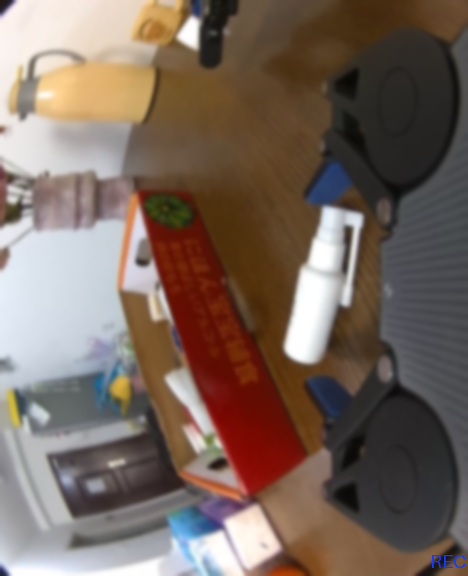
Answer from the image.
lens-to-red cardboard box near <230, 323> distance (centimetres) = 24.2
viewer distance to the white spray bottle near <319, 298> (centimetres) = 14.9
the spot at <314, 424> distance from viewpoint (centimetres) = 19.4
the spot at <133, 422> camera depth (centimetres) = 364.9
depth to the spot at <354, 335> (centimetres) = 15.9
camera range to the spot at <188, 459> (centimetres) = 34.5
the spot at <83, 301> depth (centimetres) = 133.7
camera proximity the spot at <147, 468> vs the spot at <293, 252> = spot at <293, 252>
